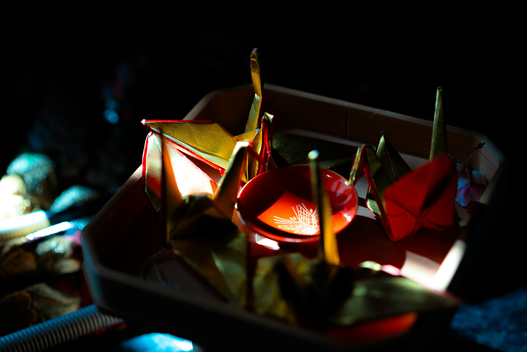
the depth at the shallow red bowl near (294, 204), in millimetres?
Looks like 392 millimetres.
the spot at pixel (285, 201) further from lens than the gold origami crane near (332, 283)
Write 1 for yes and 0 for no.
1
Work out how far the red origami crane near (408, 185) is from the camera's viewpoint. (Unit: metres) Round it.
Somewhere near 0.34 metres.
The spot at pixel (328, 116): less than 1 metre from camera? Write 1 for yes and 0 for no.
1
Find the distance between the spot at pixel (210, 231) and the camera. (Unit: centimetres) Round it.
The spot at pixel (210, 231) sits about 35 centimetres away.
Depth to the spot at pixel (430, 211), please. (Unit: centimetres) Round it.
The camera is 35 centimetres from the spot at pixel (430, 211).
